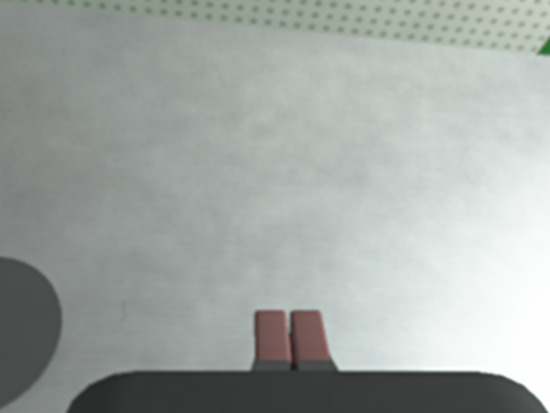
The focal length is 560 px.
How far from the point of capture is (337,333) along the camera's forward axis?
0.376 m

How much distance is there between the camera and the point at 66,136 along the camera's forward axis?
418mm

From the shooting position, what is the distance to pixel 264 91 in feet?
1.559

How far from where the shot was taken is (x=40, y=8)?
1.589ft

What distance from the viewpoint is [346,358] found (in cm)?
36.8
